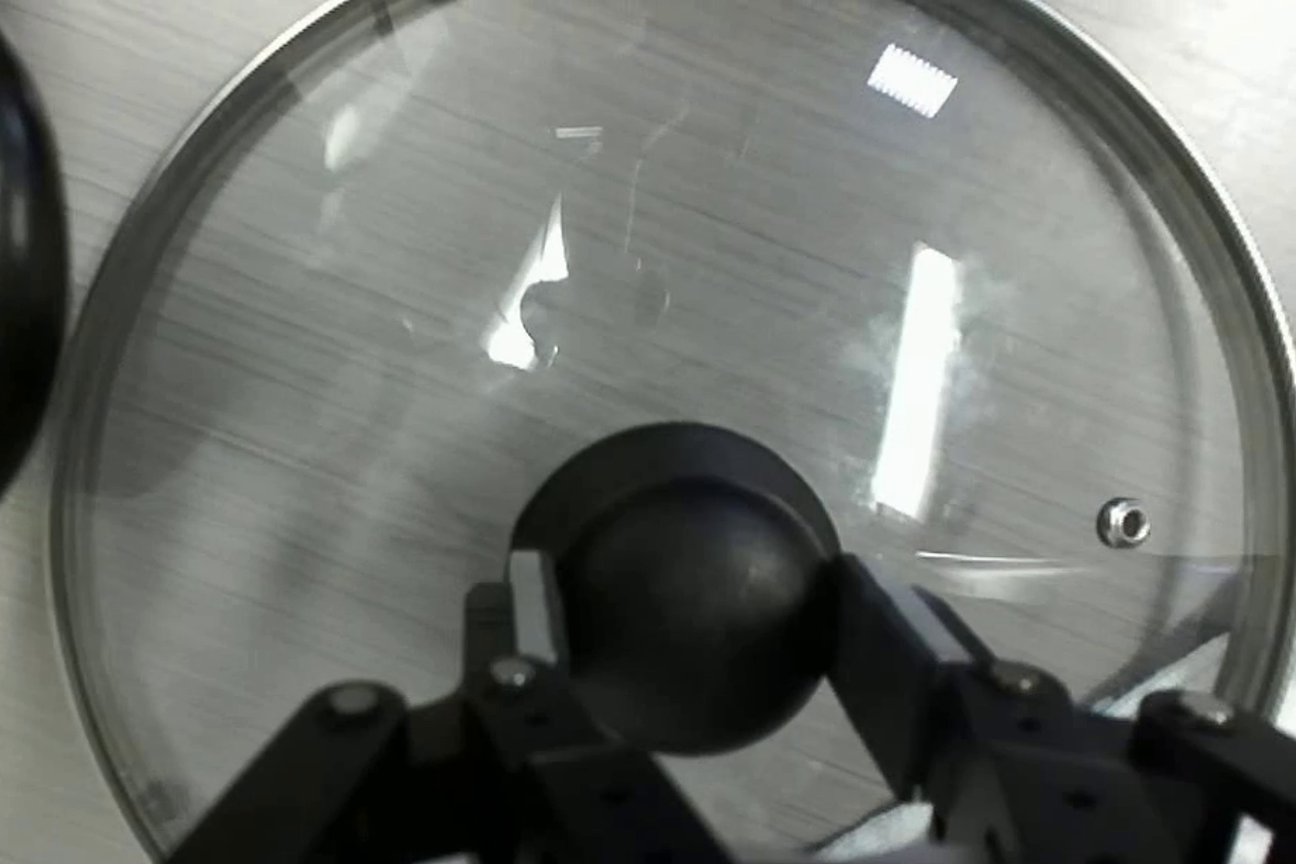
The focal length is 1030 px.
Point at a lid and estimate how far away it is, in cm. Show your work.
Location: (828, 226)
Edges: (60, 450), (1271, 296)
Span in the image = sqrt((1271 - 60)^2 + (450 - 296)^2) = 1221 px
True span ≈ 24.3 cm
Depth = focal length * true span / span in the image = 1030 * 24.3 / 1221 = 20.5 cm
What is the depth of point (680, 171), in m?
0.20
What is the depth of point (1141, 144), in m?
0.20
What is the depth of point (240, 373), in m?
0.21
